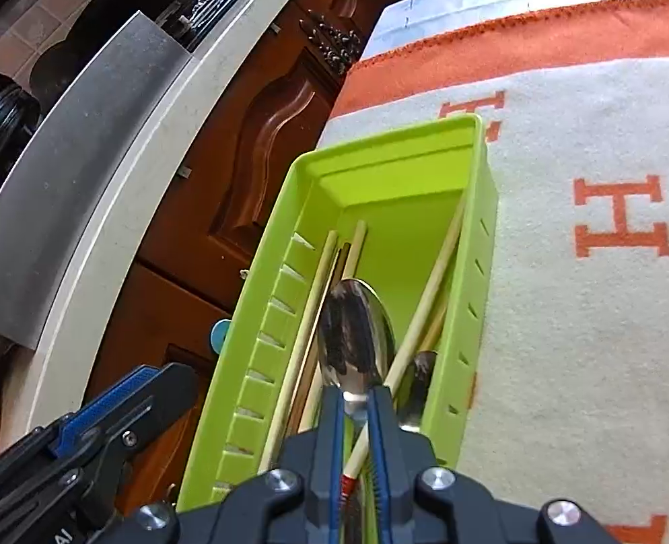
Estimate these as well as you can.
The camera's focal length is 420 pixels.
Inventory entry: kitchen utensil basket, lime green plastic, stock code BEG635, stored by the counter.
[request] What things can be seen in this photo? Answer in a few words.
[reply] Green basket, spoons, chopsticks, gripper, patterned cloth, wooden cabinets
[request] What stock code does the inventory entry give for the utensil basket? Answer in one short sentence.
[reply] The stock code is BEG635.
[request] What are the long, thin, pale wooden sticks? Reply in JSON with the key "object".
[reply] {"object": "chopsticks"}
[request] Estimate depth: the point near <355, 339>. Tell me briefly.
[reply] Somewhere near 18.1 cm.
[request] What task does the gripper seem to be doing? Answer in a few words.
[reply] Picking up or placing cutlery
